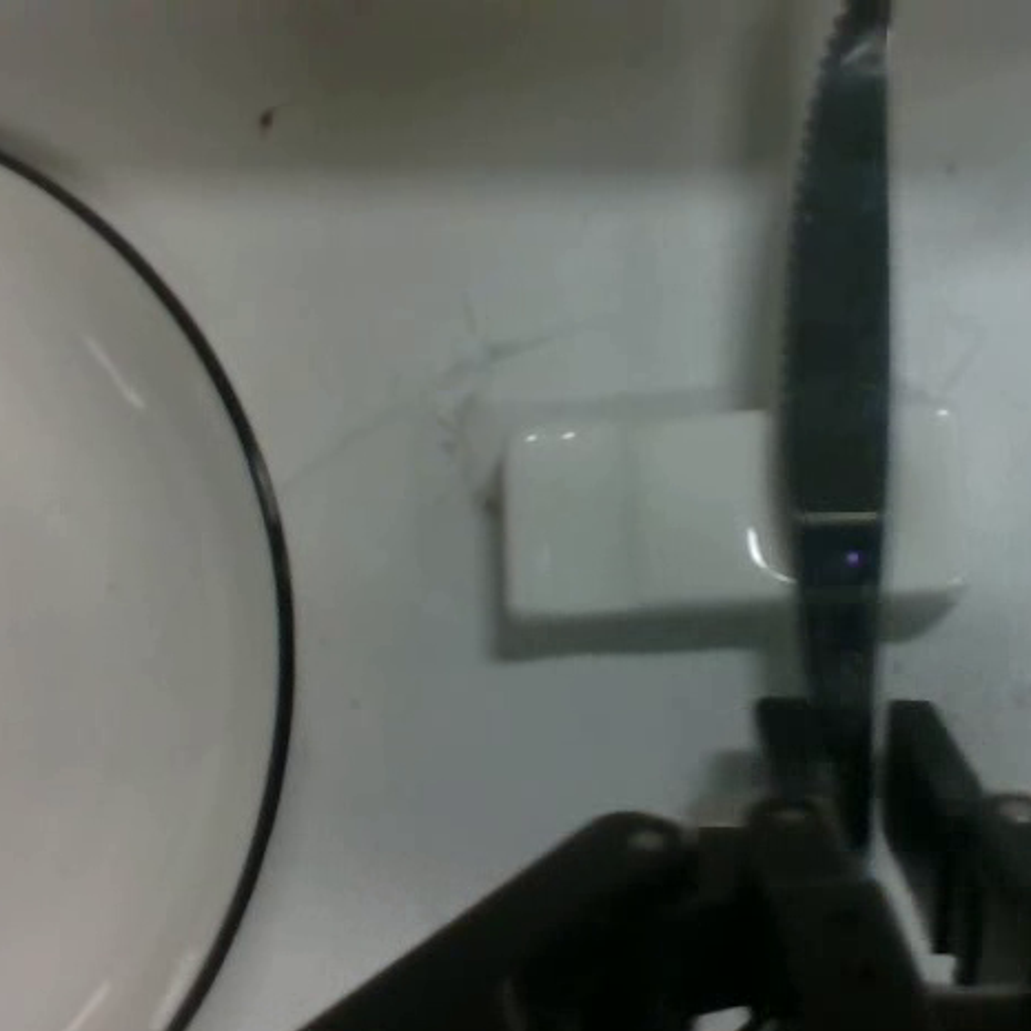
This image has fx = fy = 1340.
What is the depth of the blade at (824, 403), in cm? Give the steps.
Physical span ≈ 1.6 cm
Endpoints: (784, 402), (888, 405)
Apparent span = √((888 - 784)² + (405 - 402)²) = 104 px
Distance from the camera = focal length · physical span / apparent span = 1340 · 1.6 / 104 = 20.6 cm
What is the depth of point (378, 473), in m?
0.23
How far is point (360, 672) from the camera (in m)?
0.23
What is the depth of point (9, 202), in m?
0.22
